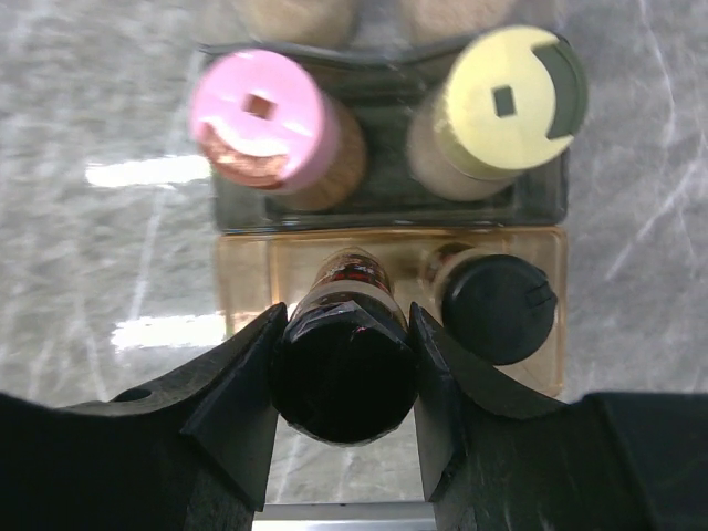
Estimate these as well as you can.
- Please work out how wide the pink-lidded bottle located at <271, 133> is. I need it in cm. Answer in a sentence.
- In reality, the pink-lidded bottle located at <271, 133> is 4.3 centimetres wide.
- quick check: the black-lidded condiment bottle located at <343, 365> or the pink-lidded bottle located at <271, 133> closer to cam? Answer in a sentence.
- The nearer to the camera, of the black-lidded condiment bottle located at <343, 365> and the pink-lidded bottle located at <271, 133>, is the black-lidded condiment bottle.
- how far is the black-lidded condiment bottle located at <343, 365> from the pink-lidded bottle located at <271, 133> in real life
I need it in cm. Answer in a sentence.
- A string stretched from the pink-lidded bottle located at <271, 133> to the black-lidded condiment bottle located at <343, 365> would measure 8.5 centimetres.
